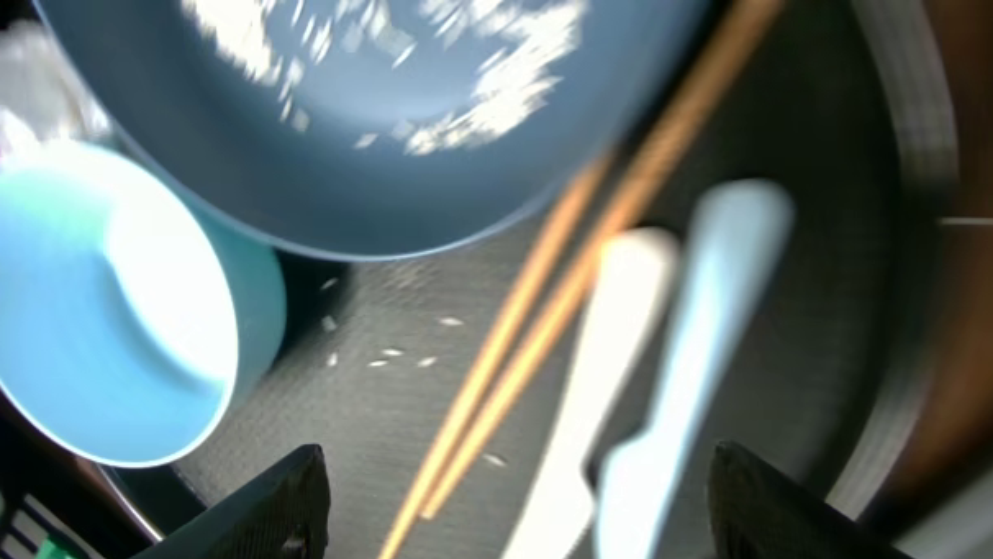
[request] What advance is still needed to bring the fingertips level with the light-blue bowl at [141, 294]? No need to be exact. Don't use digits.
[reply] fourteen centimetres
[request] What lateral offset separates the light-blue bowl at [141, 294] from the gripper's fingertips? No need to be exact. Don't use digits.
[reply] left by seventeen centimetres
